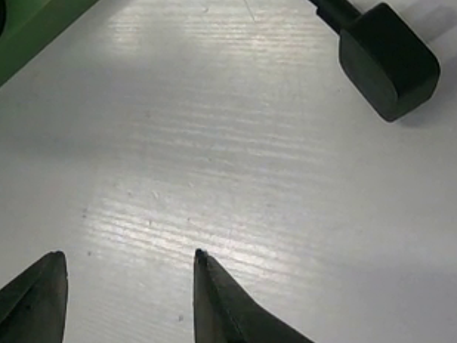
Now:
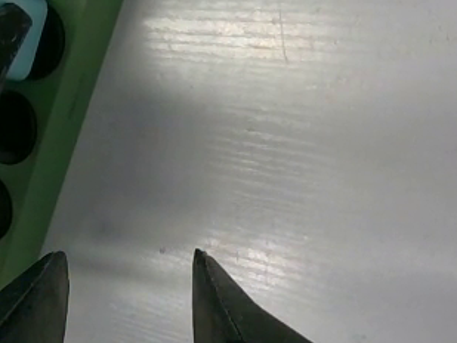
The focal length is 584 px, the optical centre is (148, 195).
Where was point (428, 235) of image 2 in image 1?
[451, 320]
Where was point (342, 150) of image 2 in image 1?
[364, 231]
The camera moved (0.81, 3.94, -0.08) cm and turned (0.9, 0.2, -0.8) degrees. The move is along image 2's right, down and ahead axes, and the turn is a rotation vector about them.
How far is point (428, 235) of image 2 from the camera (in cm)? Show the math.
Same point in image 1: (451, 320)
Lens distortion: small
Corrected for the turn = (451, 320) rotated by (-0.9, -0.2, 0.8) degrees = (448, 334)
Shift in y = 334 - 235 = 99 px
Pixels from centre = 334 - 195 = 139 px
Depth = (focal length · move down - pixels from centre · move ahead) / shift = (584 · 3.94 - 139 · (-0.08)) / 99 = (2300.96 - (-11.12)) / 99 = 2312.08 / 99 = 23.4 cm
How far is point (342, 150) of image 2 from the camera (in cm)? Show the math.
Same point in image 1: (364, 231)
Lens distortion: small
Corrected for the turn = (364, 231) rotated by (-0.9, -0.2, 0.8) degrees = (361, 243)
Shift in y = 243 - 150 = 93 px
Pixels from centre = 243 - 195 = 48 px
Depth = (focal length · move down - pixels from centre · move ahead) / shift = (584 · 3.94 - 48 · (-0.08)) / 93 = (2300.96 - (-3.84)) / 93 = 2304.8 / 93 = 24.8 cm
